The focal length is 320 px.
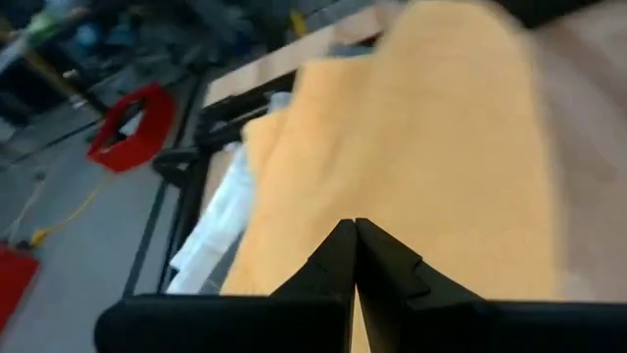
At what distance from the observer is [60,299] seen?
68.13 inches

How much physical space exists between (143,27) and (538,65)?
2.981m

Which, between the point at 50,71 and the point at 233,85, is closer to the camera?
the point at 233,85

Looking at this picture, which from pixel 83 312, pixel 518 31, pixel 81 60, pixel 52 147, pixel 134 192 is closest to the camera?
pixel 518 31

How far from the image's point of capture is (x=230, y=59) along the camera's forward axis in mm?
2473

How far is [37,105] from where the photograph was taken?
3252mm

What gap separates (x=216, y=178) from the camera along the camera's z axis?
1.260ft

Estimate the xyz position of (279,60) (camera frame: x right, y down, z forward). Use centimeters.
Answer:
(-5.5, -18.1, 48.0)

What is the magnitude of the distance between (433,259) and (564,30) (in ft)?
0.830

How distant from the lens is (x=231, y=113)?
0.422 meters

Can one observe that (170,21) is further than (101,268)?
Yes

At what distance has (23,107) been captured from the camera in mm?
3211

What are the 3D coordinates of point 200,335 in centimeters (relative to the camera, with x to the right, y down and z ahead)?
(-1.3, 1.8, 3.6)

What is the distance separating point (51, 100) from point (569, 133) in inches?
169.52

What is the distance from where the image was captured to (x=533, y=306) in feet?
0.110

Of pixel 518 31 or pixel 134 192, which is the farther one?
pixel 134 192

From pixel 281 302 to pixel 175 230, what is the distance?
34.1 cm

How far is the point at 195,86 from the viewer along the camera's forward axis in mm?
2460

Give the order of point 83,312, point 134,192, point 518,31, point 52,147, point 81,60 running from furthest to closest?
point 52,147
point 81,60
point 134,192
point 83,312
point 518,31

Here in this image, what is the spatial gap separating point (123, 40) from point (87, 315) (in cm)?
210.8

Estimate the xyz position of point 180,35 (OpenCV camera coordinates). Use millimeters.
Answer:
(-1021, -1085, 2372)

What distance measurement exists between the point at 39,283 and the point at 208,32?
1985mm

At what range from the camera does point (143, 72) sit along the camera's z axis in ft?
9.023
